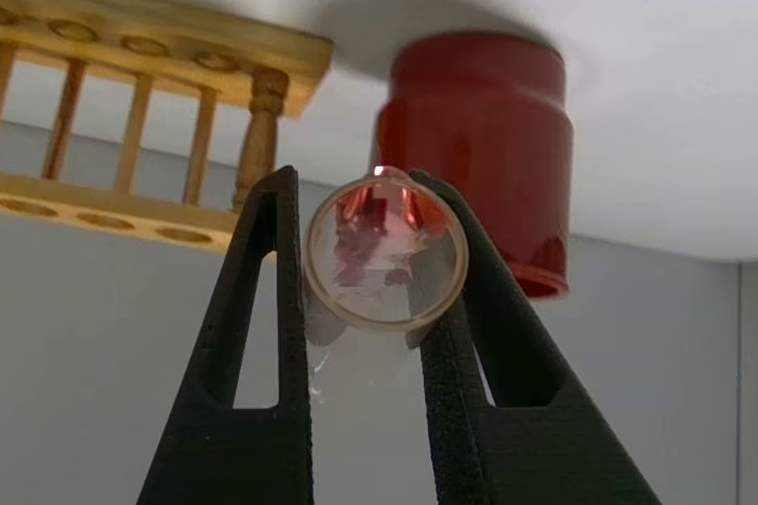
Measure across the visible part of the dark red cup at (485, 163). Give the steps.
Actual span ≈ 7.3 cm
Edge pixels: (372, 159), (571, 167)
Span in pixels = √((571 − 372)² + (167 − 159)²) = 199 px
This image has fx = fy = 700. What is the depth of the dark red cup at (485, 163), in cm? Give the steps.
Distance from the camera = focal length × actual span ÷ span in pixels = 700 × 7.3 ÷ 199 = 25.7 cm
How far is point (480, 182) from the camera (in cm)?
23.9
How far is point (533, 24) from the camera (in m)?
0.245
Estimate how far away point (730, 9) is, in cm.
22.0
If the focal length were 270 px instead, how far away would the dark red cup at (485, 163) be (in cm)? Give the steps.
Distance from the camera = focal length × actual span ÷ span in pixels = 270 × 7.3 ÷ 199 = 9.9 cm
